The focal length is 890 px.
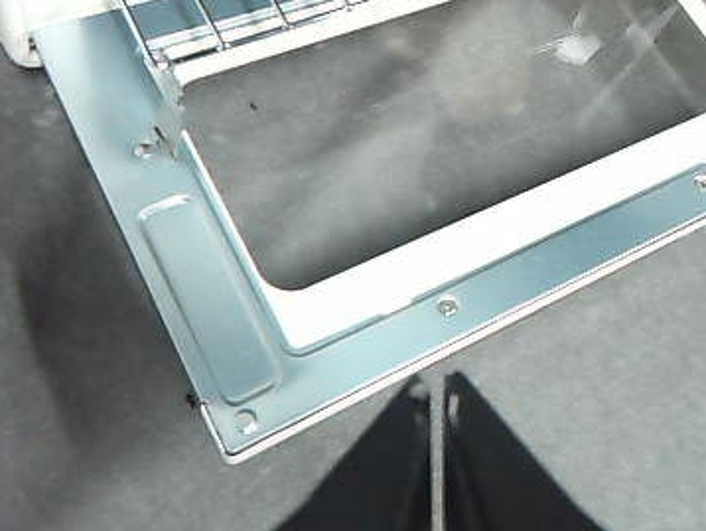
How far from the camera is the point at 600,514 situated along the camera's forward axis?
326 mm

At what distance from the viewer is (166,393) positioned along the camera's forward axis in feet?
1.040

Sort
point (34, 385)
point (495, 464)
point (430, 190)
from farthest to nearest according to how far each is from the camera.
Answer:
point (430, 190)
point (34, 385)
point (495, 464)

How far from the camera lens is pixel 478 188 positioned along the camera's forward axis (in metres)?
0.370

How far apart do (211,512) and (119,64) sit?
0.506 feet

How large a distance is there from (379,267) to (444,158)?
3.43 inches

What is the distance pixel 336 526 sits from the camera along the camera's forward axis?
86 mm

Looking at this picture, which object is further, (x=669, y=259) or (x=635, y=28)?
(x=635, y=28)

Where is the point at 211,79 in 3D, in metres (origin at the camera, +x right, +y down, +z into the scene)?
(-0.058, -0.076, 0.369)

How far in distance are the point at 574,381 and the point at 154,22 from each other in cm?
20.6

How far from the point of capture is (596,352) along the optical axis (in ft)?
1.149

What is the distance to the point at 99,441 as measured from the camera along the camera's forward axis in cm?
30.7

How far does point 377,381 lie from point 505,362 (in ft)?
0.242

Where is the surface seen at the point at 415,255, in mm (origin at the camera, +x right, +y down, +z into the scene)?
(21, -3, 308)

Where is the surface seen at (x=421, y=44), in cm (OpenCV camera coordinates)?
(3.0, -9.9, 39.4)

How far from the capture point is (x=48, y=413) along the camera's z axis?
308 millimetres

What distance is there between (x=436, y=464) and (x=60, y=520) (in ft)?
0.387

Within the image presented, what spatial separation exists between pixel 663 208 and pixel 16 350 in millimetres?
234

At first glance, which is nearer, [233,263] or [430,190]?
[233,263]

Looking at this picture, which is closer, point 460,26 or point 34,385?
point 34,385

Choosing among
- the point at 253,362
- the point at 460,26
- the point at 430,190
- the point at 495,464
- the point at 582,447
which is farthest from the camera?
the point at 460,26

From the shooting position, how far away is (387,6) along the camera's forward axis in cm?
36.9

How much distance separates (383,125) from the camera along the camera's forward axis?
0.374 m
